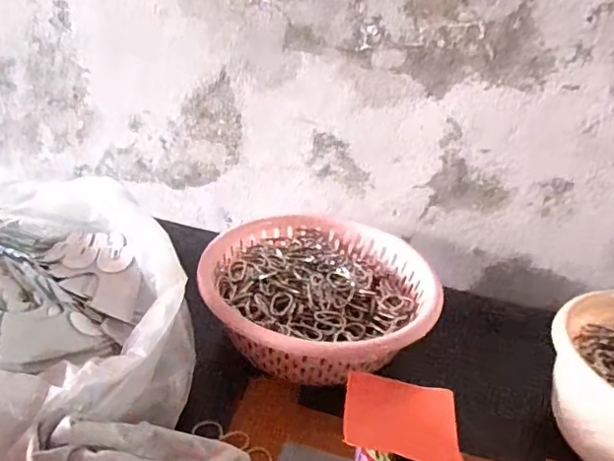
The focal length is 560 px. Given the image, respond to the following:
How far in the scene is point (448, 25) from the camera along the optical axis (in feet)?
1.86

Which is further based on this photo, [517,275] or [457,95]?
[517,275]

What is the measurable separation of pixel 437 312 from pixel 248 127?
30.8cm

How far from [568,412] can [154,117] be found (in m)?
0.53

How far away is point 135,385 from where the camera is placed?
0.41 m

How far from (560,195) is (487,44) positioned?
0.17 meters

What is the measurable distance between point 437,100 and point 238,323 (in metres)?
0.30

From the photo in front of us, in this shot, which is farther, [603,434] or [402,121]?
[402,121]

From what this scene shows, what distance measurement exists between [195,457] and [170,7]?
18.84 inches

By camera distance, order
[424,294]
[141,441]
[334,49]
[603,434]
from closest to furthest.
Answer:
[141,441] → [603,434] → [424,294] → [334,49]

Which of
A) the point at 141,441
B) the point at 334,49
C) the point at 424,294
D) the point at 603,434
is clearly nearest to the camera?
the point at 141,441

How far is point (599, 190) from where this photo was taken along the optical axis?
598 millimetres

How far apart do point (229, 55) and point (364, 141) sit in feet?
0.58

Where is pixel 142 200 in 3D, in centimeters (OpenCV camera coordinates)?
(-22.5, -4.0, 74.1)

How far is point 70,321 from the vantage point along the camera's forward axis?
0.43 metres

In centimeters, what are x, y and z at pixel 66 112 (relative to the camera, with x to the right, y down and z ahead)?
(-31.6, -15.3, 71.2)

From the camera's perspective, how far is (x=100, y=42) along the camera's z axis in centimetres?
65.8

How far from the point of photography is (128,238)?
0.51 metres

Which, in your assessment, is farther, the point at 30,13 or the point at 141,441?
the point at 30,13

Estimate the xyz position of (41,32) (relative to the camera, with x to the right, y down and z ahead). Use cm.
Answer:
(-32.4, -23.9, 67.0)

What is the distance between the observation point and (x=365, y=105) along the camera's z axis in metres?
0.62

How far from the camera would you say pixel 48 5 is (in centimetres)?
65.2

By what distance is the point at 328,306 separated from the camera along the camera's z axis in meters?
0.54
